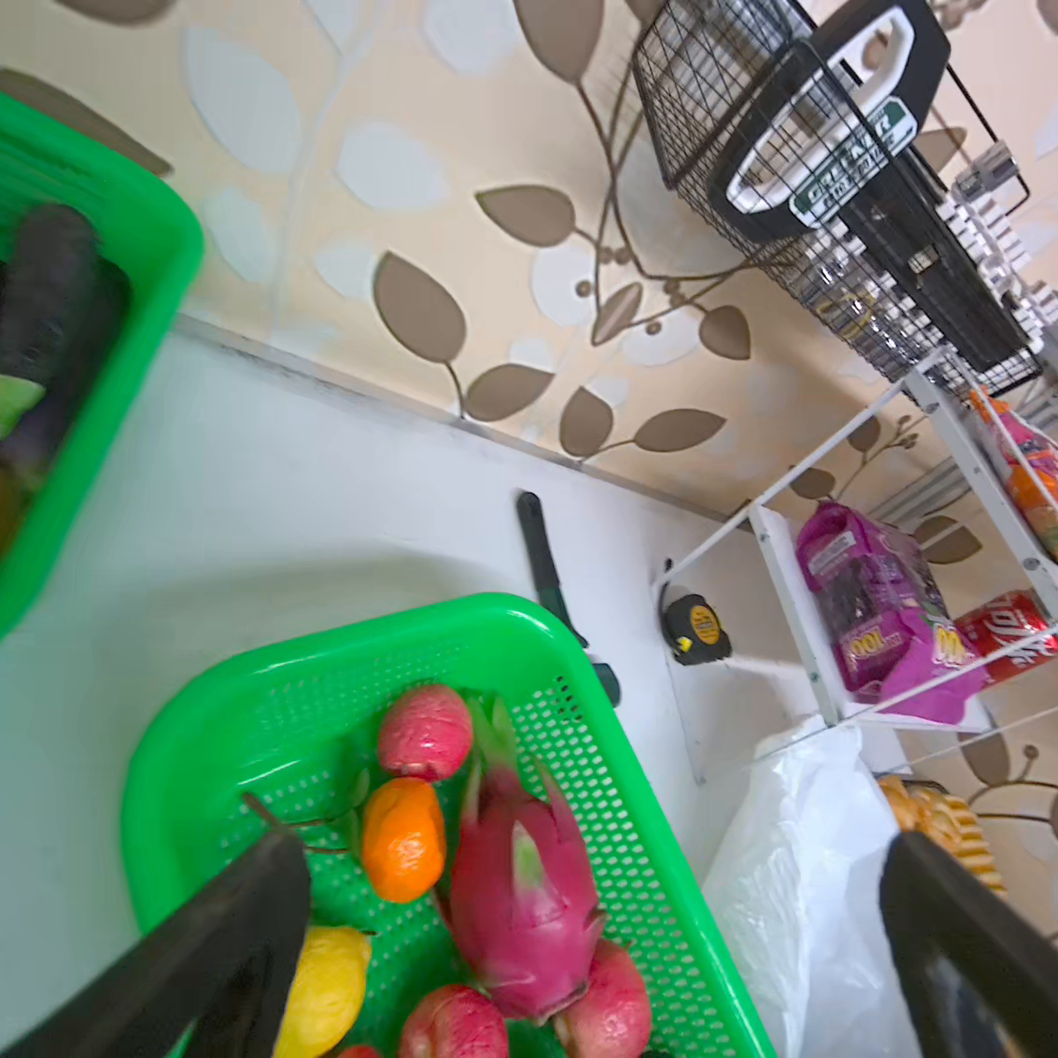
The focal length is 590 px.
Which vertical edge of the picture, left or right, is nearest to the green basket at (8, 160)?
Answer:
left
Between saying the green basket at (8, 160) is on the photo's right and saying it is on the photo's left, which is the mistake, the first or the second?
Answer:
the first
